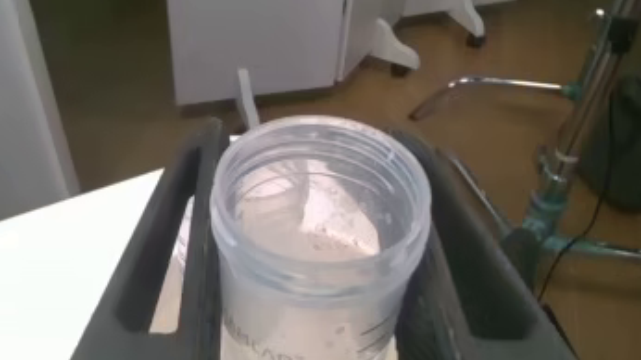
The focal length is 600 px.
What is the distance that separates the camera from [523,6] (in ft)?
6.30

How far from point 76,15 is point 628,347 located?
1.63 metres

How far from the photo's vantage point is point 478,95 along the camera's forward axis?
5.056 ft

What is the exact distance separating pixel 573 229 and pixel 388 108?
498 mm

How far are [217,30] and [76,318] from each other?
1135 mm

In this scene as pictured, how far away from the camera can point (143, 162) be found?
133.5 cm

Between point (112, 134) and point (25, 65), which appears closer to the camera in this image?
point (25, 65)

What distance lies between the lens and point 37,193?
0.95 m

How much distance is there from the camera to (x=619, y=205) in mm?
1285

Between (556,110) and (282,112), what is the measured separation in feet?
2.19

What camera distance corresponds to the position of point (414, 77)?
1.59m

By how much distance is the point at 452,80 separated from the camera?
1.49 m

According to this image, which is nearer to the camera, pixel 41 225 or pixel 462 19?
pixel 41 225

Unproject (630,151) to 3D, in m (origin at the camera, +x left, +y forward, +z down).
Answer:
(-0.599, 1.244, -0.056)

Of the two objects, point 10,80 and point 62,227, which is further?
point 10,80

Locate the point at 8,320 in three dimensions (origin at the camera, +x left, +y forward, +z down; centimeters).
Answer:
(12.2, 22.3, 5.5)

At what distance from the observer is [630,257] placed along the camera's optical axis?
101.8 centimetres
